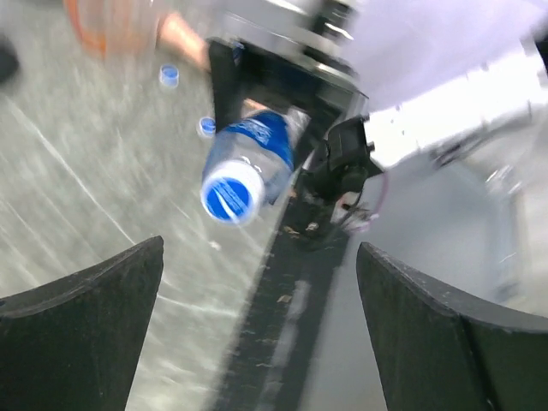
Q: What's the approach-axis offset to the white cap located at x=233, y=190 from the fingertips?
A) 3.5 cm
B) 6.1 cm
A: A
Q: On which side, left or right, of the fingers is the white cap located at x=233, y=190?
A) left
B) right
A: A
